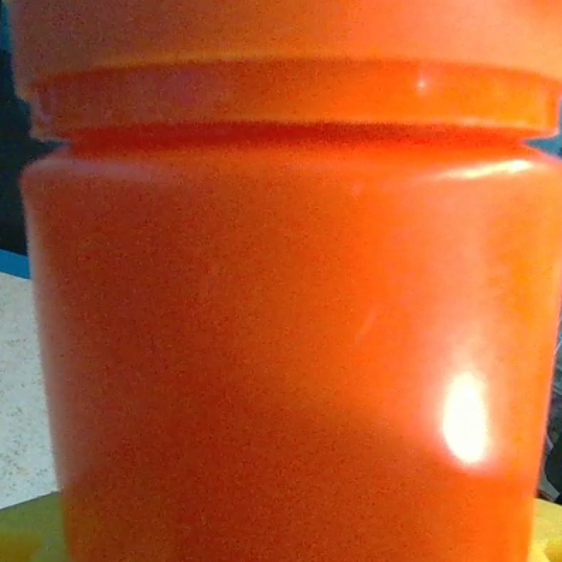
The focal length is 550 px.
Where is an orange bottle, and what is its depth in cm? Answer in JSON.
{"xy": [299, 224], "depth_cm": 4.3}
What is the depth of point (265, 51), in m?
0.04
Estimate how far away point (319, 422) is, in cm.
4.6
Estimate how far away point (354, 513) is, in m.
0.05
